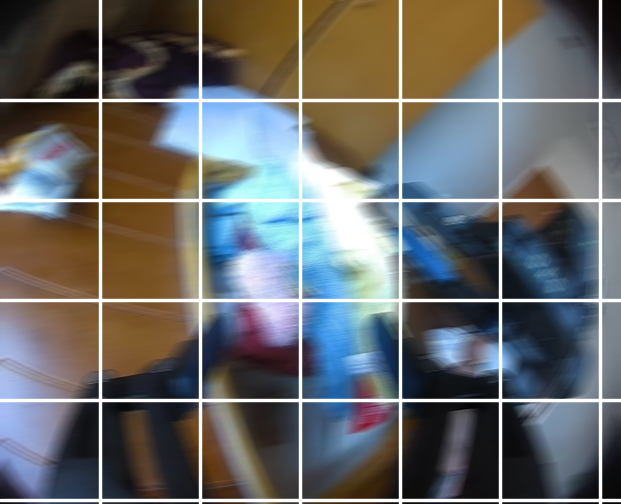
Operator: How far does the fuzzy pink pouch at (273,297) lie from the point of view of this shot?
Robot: 126 millimeters.
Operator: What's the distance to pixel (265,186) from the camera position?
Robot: 166 millimeters.
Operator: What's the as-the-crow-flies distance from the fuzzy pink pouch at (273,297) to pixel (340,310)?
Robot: 56 millimeters.
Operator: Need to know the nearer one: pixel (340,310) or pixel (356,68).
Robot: Pixel (340,310).
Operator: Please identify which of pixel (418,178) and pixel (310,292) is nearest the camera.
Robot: Pixel (310,292).
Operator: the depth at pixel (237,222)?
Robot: 184 millimeters.
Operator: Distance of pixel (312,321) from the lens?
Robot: 154 millimeters.
